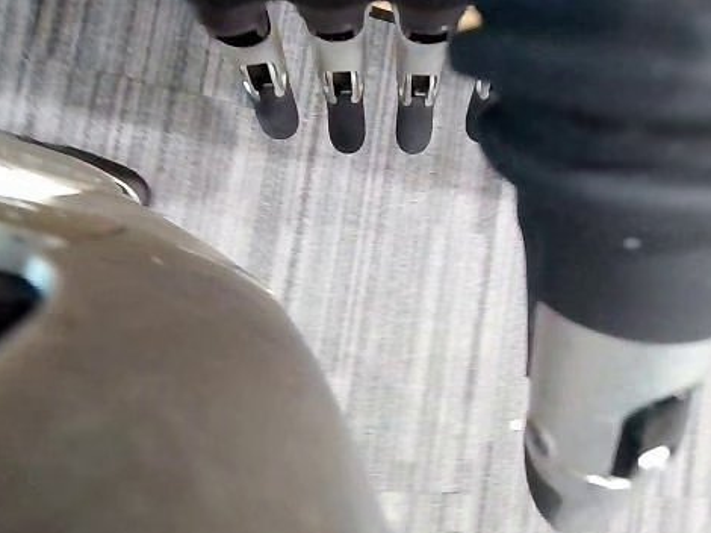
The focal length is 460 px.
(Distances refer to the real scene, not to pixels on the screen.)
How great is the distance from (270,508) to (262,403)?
2.6cm

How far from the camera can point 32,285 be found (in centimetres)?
11.0

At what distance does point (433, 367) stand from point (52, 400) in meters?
0.56

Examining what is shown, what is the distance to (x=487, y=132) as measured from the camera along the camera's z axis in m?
0.07

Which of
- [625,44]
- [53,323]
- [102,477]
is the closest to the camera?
[625,44]

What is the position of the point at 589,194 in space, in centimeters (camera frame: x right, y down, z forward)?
(3.4, -1.0, 6.4)

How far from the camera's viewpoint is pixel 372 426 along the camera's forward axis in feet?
1.95

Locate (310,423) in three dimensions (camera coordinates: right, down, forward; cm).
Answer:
(-1.2, 4.2, 12.5)

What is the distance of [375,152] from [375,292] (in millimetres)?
180

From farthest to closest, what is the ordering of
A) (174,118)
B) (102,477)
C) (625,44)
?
(174,118) → (102,477) → (625,44)

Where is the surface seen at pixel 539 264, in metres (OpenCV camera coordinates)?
(0.033, 0.000, 0.079)

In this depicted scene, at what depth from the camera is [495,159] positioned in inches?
2.96

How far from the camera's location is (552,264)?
7.6cm

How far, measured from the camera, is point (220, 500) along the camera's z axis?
0.270 ft

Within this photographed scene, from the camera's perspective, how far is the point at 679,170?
5.7 centimetres

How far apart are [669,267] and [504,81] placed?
3.8 cm

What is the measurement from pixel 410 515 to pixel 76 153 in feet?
1.94

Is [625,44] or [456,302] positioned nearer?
[625,44]

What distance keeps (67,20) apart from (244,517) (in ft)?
1.96

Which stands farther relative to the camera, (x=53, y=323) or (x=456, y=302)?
(x=456, y=302)

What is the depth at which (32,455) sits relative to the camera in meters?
0.08

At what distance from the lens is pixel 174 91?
20.90 inches
